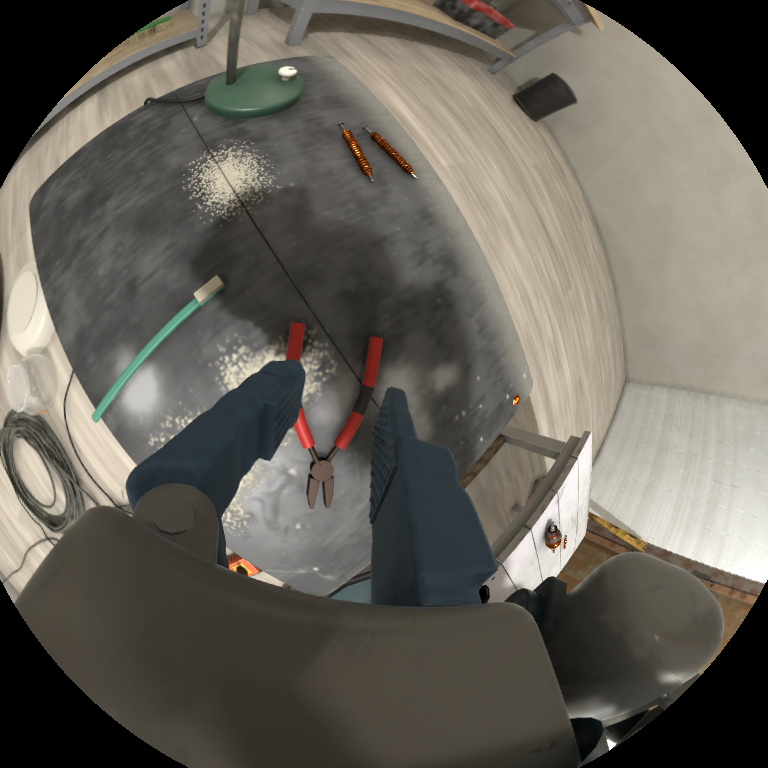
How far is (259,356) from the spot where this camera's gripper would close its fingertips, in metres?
0.126

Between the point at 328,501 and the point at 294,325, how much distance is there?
170 mm

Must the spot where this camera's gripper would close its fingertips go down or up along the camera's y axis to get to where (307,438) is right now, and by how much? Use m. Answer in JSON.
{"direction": "down", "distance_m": 0.033}

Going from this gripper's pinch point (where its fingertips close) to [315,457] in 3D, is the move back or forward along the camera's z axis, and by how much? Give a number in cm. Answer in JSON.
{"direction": "forward", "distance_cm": 8.3}

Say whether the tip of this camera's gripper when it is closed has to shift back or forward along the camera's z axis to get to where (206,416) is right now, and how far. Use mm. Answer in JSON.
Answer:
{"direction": "back", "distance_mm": 79}

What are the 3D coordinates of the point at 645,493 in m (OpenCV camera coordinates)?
(1.698, 0.711, 0.956)

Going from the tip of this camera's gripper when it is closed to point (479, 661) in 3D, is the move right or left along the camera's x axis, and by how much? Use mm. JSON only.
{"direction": "right", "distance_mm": 16}

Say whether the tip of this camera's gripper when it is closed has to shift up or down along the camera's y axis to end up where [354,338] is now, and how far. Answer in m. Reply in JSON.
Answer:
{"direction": "up", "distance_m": 0.058}

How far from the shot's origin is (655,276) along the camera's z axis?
3.334ft

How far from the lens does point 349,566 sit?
269mm

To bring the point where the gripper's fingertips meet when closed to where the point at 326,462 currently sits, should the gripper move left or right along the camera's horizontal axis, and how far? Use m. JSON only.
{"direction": "left", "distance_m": 0.051}

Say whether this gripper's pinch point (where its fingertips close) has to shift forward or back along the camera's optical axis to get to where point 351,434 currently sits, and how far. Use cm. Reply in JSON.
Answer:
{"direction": "forward", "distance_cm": 9.4}

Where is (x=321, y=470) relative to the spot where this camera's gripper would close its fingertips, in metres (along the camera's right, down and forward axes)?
(-0.056, 0.066, 0.086)

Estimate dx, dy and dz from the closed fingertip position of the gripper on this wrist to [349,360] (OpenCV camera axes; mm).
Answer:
(-29, -37, 98)

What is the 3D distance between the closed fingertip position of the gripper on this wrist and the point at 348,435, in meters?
0.103

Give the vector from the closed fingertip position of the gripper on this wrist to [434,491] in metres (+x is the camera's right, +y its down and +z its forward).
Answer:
(0.017, 0.013, -0.080)

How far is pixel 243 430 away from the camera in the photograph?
7.5 centimetres

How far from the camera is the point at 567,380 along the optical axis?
1.014 metres
